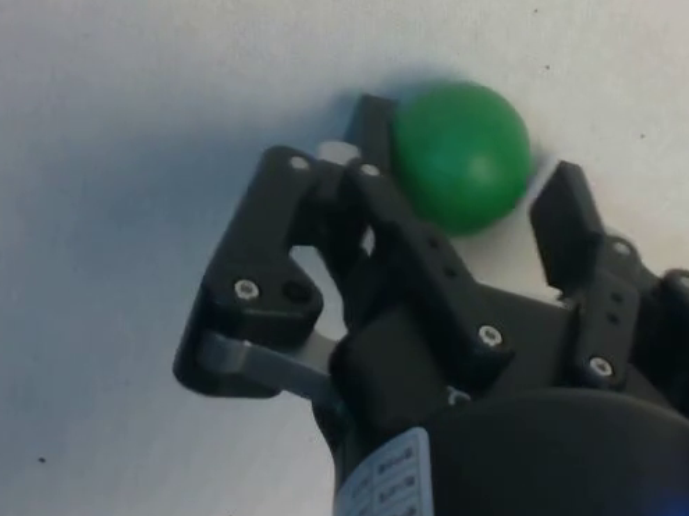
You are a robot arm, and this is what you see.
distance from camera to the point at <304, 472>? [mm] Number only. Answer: 358
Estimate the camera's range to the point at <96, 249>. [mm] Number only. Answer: 282
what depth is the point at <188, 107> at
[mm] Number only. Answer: 251
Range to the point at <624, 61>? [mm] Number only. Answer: 248
